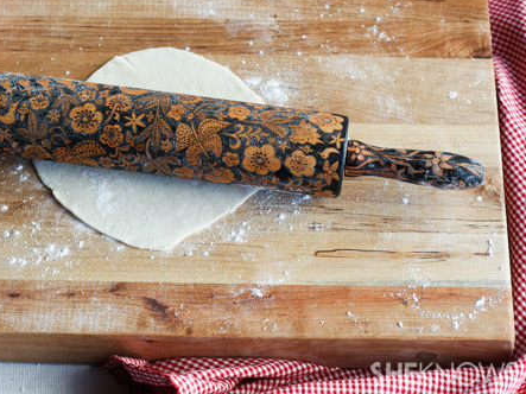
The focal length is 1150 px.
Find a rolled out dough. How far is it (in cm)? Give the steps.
Pixel: (149, 192)
Edges: (118, 237), (194, 55)
Size in pixels = √((194 − 118)² + (237 − 55)²) = 197 px
Actual size ≈ 13.5 cm
Depth = focal length × actual size / size in pixels = 1150 × 13.5 / 197 = 78.8 cm
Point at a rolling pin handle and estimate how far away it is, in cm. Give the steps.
Pixel: (413, 166)
Edges: (346, 157), (483, 175)
Size in pixels = √((483 − 346)² + (175 − 157)²) = 138 px
Actual size ≈ 9.0 cm
Depth = focal length × actual size / size in pixels = 1150 × 9.0 / 138 = 75.0 cm
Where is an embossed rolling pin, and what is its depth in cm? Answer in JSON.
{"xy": [162, 133], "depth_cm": 74.4}
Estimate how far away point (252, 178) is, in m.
0.75
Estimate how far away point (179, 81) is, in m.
0.81
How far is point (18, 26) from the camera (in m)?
0.84
